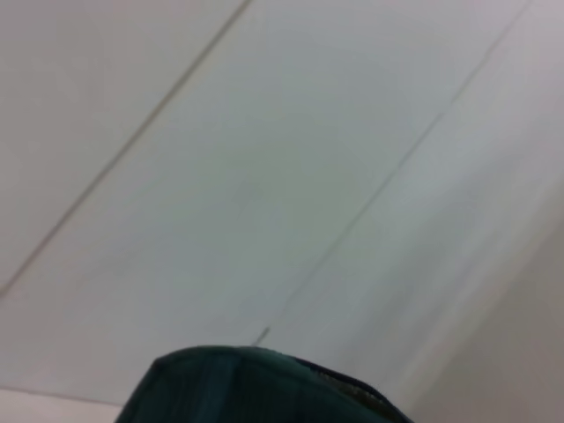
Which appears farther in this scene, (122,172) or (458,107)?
(458,107)

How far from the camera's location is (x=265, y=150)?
0.514 metres

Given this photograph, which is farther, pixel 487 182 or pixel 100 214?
pixel 487 182

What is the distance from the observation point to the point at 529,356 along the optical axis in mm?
1685

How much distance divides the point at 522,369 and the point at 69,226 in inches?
64.45

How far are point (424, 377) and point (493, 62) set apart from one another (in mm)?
1072

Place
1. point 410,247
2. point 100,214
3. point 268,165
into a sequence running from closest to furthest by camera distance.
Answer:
point 100,214, point 268,165, point 410,247

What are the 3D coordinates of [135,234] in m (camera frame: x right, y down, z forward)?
(-0.120, 0.018, 0.457)

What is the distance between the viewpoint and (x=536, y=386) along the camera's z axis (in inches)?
64.95

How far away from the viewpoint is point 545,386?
1.643 meters

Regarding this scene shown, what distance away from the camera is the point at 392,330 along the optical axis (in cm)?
111.0

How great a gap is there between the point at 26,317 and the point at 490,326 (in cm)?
160.9

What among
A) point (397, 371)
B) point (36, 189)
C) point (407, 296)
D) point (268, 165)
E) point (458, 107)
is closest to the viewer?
point (36, 189)

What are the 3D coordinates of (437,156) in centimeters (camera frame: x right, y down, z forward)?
(23.9, -8.6, 80.1)

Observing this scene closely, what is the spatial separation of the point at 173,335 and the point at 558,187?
4.116 feet

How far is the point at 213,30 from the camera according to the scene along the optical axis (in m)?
0.400

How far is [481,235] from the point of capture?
1.193m

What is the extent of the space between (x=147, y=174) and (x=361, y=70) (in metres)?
0.255

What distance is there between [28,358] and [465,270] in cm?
103.5

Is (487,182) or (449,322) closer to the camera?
(487,182)

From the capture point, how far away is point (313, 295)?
0.758 meters

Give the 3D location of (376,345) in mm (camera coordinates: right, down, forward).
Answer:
(202, 263, 1083)

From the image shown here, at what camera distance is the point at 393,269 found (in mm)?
922
